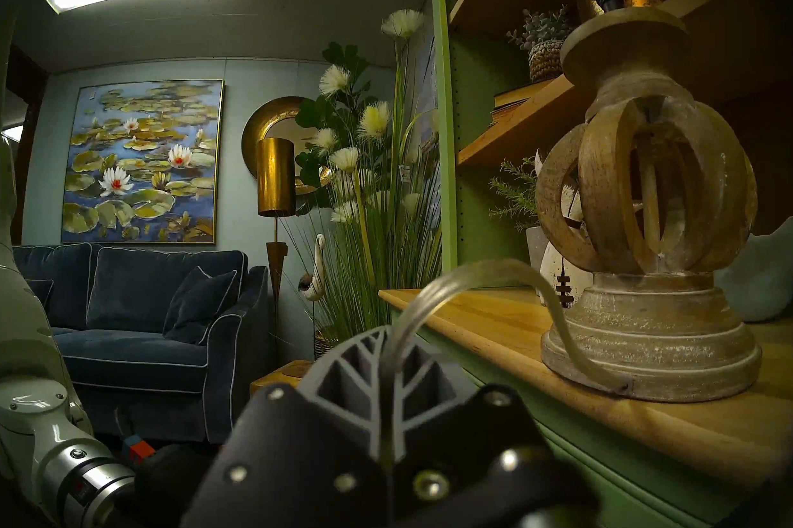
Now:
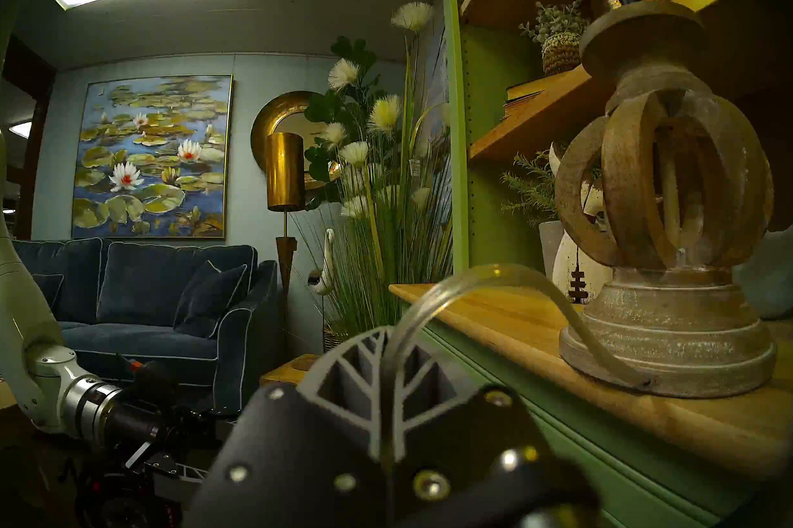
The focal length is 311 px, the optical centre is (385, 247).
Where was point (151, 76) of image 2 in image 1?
[142, 81]
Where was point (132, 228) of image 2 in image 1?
[122, 233]
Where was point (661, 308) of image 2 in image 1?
[639, 312]
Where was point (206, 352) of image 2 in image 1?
[196, 358]
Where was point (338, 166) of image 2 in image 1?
[328, 172]
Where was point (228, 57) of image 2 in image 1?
[219, 62]
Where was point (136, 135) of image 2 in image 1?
[126, 140]
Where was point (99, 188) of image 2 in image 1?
[89, 193]
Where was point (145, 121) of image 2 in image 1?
[136, 126]
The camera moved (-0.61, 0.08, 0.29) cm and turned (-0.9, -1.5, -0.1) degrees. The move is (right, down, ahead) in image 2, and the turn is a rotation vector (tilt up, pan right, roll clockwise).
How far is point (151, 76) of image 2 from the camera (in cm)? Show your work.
Same point in image 1: (142, 81)
Lens distortion: too large to triangulate
Estimated depth ≈ 197.8 cm
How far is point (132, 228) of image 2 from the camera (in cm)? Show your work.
Same point in image 1: (122, 233)
Lens distortion: too large to triangulate
Estimated depth ≈ 194.1 cm
